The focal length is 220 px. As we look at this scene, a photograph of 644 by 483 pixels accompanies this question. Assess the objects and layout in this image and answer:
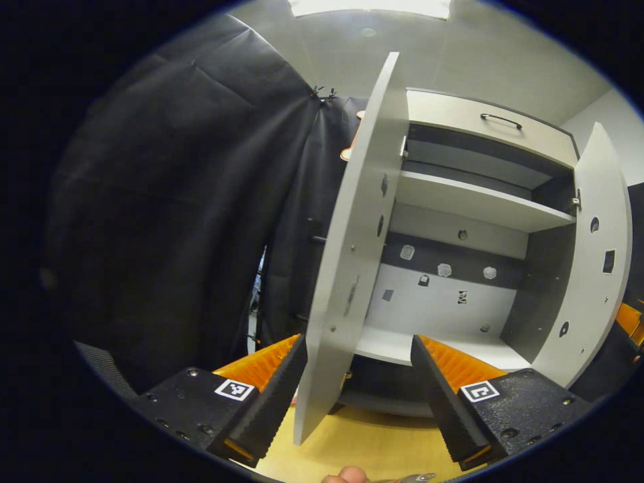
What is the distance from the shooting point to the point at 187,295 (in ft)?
1.525

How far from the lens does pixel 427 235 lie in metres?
0.623

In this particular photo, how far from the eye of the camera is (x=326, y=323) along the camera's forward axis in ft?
0.571

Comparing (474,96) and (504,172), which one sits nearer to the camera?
(474,96)

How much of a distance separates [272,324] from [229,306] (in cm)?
22.5

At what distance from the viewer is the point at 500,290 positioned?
503mm

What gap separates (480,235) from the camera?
0.551 meters

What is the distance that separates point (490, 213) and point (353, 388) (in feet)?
2.235

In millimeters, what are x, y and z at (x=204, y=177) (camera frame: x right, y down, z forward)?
(-310, -183, 471)

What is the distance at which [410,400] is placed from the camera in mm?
379

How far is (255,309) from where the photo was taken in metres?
0.771

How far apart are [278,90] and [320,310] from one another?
2.692ft

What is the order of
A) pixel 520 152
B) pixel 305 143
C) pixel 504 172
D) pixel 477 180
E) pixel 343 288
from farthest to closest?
pixel 305 143
pixel 477 180
pixel 504 172
pixel 520 152
pixel 343 288

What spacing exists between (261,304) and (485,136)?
92.6 cm

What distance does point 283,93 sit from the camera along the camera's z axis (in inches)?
24.35

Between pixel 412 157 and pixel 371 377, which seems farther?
pixel 412 157

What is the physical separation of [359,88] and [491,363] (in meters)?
1.349

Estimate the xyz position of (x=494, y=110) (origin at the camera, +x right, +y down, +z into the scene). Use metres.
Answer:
(0.428, -0.410, 0.322)

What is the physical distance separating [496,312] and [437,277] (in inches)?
10.52

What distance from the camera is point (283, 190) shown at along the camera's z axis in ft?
2.398

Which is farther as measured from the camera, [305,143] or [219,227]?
[305,143]

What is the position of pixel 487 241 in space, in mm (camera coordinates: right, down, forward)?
(525, -3, 539)

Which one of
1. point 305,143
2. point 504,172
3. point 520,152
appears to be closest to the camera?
point 520,152
